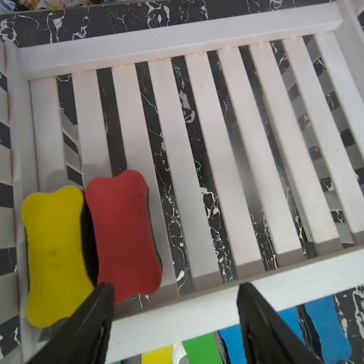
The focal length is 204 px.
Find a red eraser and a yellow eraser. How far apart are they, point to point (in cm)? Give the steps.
Red eraser: pixel (124, 233), depth ≈ 12.1 cm
Yellow eraser: pixel (54, 252), depth ≈ 11.7 cm
Difference in the image plane ≈ 4.0 cm
Depth difference = 12.1 - 11.7 = 0.4 cm
Distance = √(difference in the image plane² + depth difference²) = √(4.0² + 0.4²) = 4.0 cm
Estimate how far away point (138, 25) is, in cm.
33.2
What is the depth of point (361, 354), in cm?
25.6
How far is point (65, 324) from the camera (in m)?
0.068
